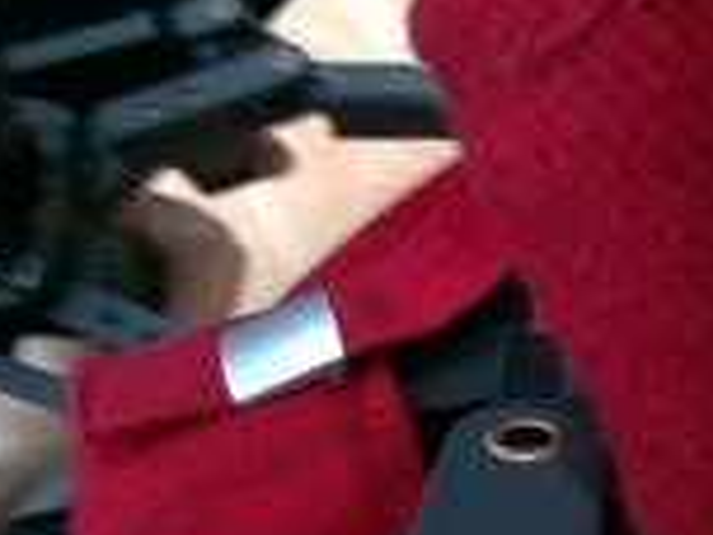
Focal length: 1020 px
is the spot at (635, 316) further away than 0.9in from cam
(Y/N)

Y

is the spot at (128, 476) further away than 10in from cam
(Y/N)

N

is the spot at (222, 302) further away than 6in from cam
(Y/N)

Y

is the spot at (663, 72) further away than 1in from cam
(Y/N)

Y

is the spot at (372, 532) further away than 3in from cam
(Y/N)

Y

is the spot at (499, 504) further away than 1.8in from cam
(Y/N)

Y

